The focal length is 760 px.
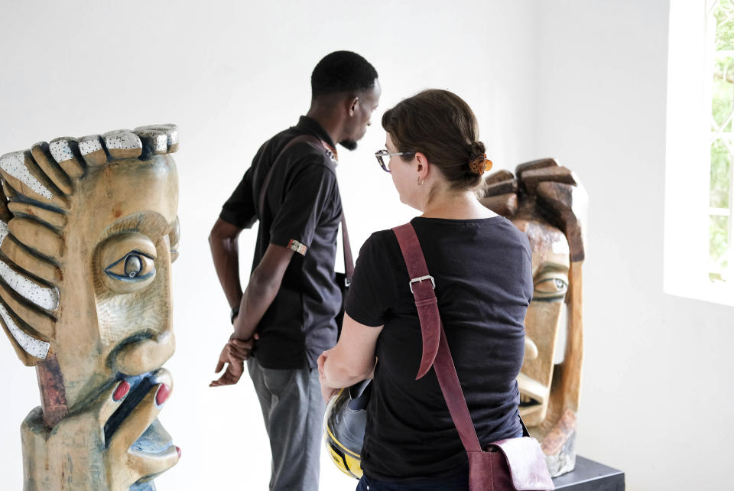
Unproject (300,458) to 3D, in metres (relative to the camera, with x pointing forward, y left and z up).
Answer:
(2.46, 0.21, -0.69)

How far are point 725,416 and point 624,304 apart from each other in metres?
0.79

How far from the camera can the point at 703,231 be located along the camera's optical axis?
3912 millimetres

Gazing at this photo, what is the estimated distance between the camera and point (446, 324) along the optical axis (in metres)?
1.54

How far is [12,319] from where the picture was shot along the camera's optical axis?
1.83 m

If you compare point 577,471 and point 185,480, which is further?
point 185,480

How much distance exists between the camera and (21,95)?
3.14m

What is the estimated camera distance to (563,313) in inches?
180

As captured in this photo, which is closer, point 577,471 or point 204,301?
point 577,471

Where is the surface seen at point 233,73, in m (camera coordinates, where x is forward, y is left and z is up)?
(3.70, 0.65, 0.83)

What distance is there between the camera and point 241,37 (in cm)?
370

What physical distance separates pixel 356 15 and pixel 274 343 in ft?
7.26

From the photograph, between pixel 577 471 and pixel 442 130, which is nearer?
pixel 442 130

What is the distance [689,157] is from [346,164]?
176 cm

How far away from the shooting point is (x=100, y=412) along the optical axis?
1.84m

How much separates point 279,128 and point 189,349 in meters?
1.18

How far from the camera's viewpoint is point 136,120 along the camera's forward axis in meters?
3.45

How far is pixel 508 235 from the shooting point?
1.61 m

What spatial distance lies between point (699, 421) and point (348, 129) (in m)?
2.34

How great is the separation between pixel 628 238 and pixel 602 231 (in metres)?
0.18

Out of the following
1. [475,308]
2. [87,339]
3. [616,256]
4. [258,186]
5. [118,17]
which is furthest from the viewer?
[616,256]

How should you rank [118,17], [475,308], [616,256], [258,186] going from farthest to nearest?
[616,256] → [118,17] → [258,186] → [475,308]

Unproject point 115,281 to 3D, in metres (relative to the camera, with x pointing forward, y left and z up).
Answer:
(1.82, 0.60, -0.08)
